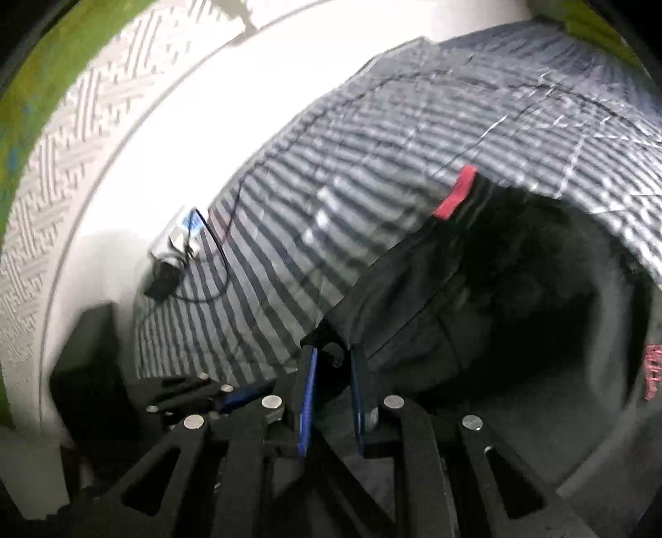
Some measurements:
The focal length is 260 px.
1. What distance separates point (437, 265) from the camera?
15.6 cm
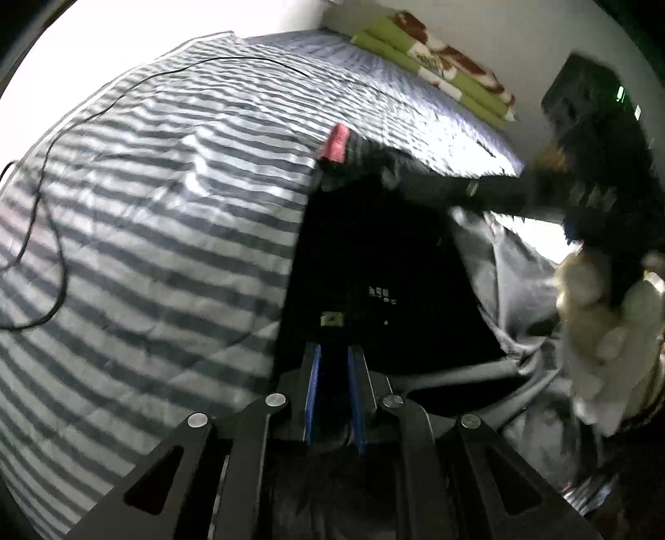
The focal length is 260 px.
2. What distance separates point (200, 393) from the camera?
10.8 cm
